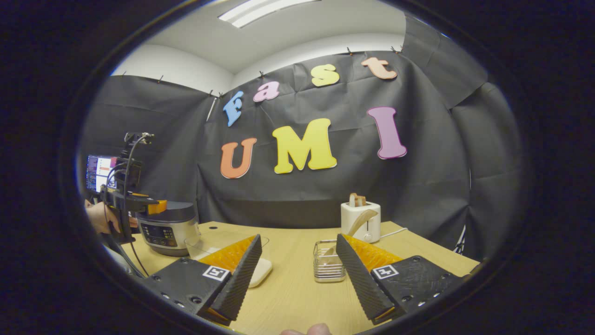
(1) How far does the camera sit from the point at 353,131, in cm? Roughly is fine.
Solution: 70 centimetres
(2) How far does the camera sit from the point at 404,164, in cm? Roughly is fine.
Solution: 59 centimetres
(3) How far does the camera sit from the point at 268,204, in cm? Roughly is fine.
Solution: 87 centimetres
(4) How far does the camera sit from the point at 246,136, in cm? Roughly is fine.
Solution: 99 centimetres
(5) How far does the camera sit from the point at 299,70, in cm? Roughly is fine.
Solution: 87 centimetres
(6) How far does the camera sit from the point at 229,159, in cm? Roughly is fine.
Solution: 103 centimetres
